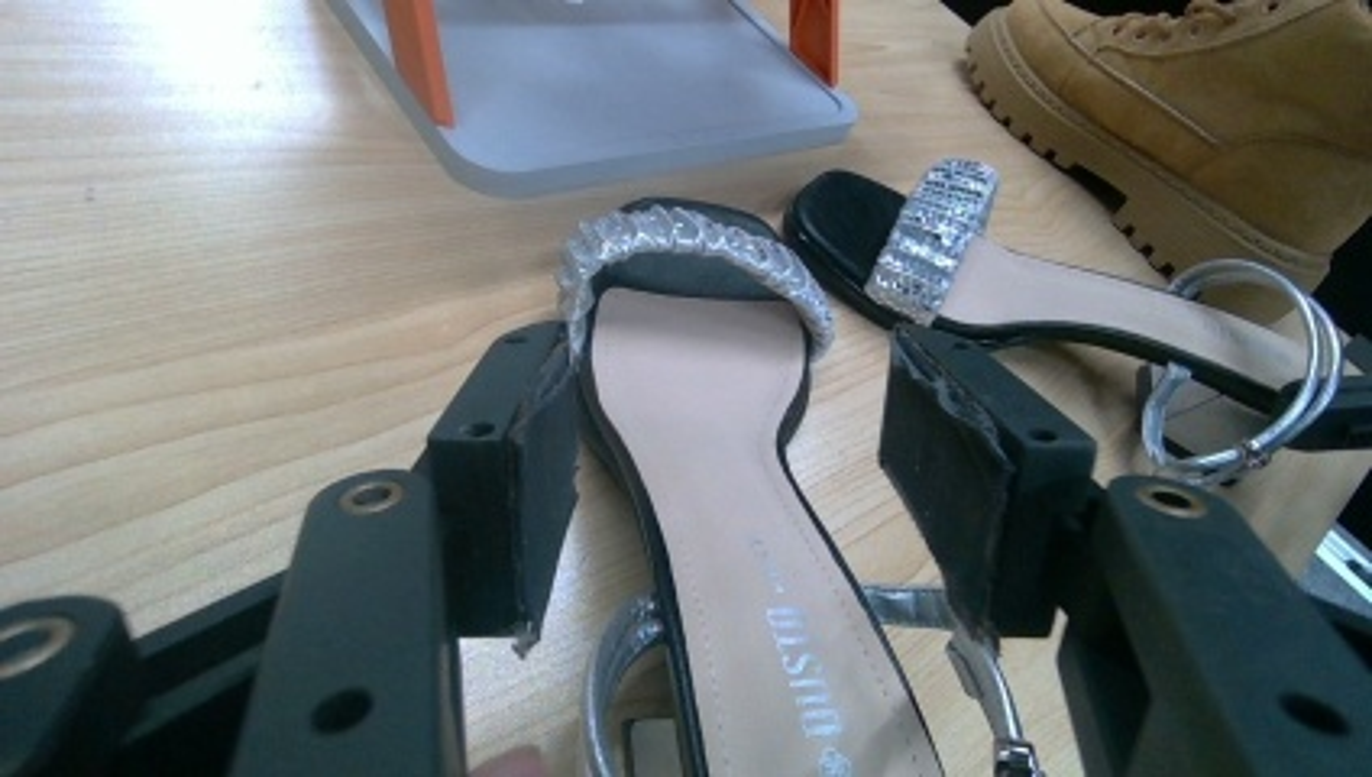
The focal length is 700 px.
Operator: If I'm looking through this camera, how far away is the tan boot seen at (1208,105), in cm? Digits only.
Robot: 38.8
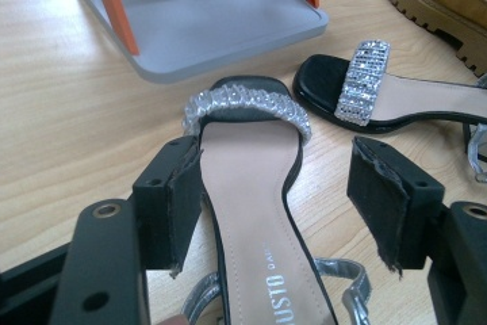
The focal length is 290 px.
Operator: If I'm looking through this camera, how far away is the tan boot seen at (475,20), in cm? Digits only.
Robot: 36.8
